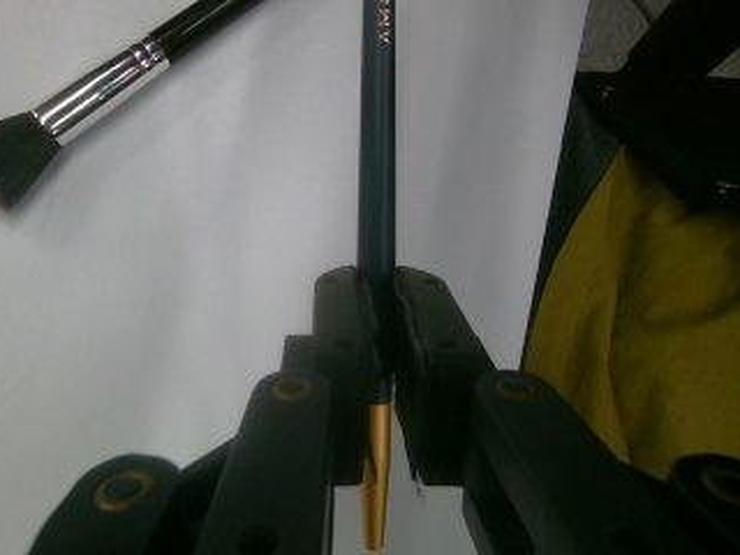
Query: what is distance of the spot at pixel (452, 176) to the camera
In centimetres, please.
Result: Depth: 19.3 centimetres.
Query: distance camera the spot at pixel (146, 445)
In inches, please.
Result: Estimated at 5.9 inches.
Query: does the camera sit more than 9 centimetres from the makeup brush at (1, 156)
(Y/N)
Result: Y.
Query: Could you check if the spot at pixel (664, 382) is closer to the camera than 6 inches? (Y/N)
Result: N.
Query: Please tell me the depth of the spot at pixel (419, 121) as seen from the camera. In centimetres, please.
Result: Somewhere near 19.3 centimetres.
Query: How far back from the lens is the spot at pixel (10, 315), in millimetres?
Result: 145 millimetres or so.
